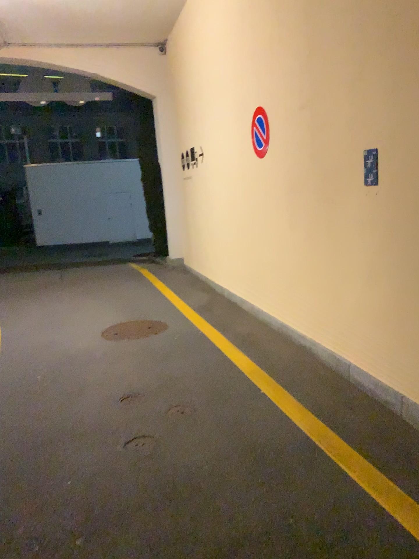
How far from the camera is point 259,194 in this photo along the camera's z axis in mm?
4996

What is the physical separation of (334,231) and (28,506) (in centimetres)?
269

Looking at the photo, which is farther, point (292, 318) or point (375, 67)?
point (292, 318)

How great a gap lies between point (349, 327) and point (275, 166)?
1.80 metres

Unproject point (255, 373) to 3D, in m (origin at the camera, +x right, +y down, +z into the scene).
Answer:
(0.38, 0.81, 3.74)

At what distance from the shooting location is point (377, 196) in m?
2.96

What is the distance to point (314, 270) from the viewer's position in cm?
397

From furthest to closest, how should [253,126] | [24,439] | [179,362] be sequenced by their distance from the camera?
[253,126] → [179,362] → [24,439]

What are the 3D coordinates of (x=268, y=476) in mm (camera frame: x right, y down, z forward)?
(313, 1058, 2422)

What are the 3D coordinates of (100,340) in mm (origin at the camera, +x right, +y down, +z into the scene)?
(-1145, 712, 4910)

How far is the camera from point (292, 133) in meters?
4.02

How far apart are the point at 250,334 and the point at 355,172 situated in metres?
2.11

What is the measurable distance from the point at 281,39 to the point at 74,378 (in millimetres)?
3414

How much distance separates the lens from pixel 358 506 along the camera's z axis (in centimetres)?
214

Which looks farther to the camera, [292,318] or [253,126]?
[253,126]

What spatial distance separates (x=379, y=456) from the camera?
2504mm

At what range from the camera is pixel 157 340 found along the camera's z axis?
4742 millimetres

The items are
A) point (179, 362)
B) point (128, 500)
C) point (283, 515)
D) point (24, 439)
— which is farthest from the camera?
point (179, 362)

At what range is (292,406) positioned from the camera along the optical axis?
10.3 ft

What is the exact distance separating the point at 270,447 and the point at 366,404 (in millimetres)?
824

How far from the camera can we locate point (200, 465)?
2.56 meters

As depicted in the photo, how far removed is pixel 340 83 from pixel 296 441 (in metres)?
2.36
